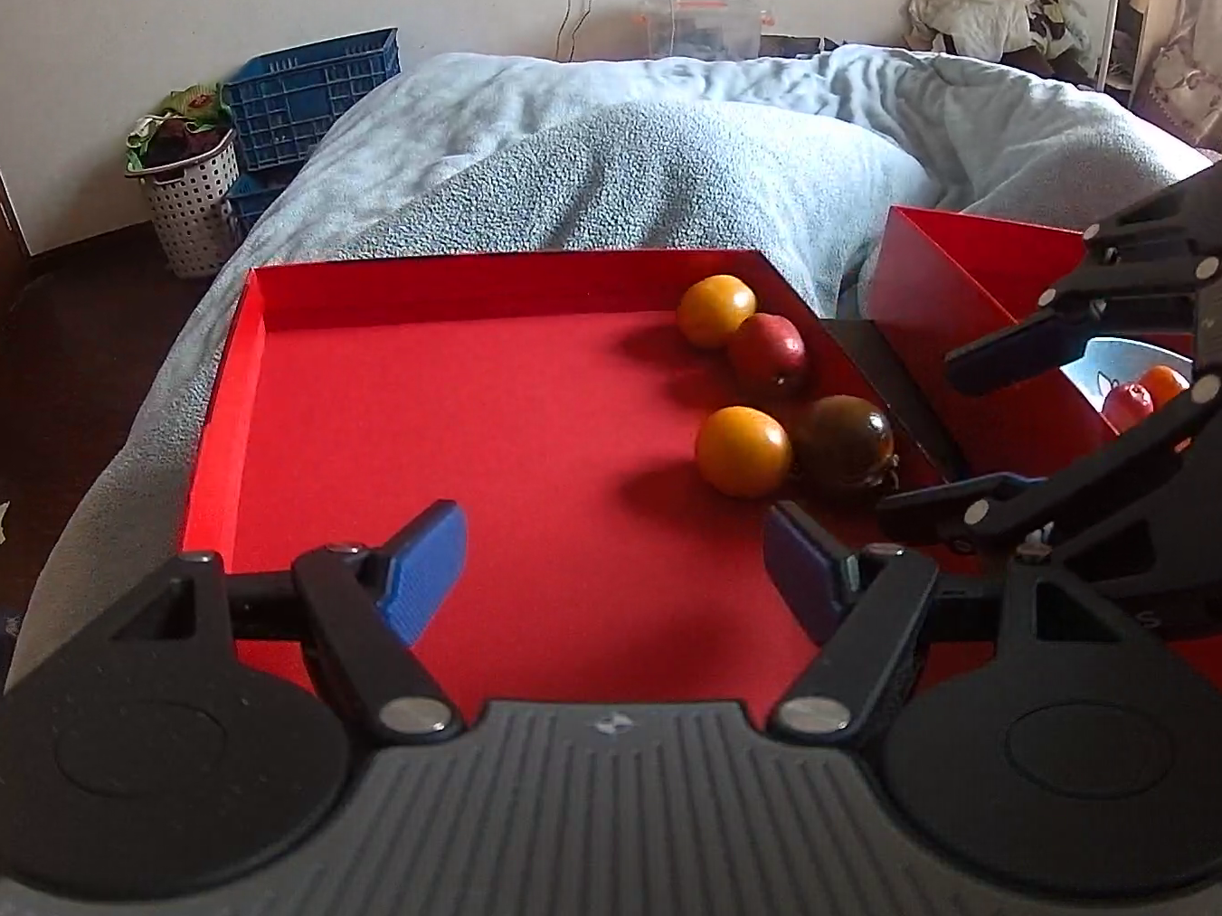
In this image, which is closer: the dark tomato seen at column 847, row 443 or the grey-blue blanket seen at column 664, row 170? the dark tomato
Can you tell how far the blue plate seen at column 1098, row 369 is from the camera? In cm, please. about 29.3 cm
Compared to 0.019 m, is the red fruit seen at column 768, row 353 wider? yes
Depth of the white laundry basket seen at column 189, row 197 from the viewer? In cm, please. about 142.9 cm
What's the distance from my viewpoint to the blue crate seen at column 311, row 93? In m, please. about 1.485 m
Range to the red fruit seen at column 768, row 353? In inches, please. about 10.6 in
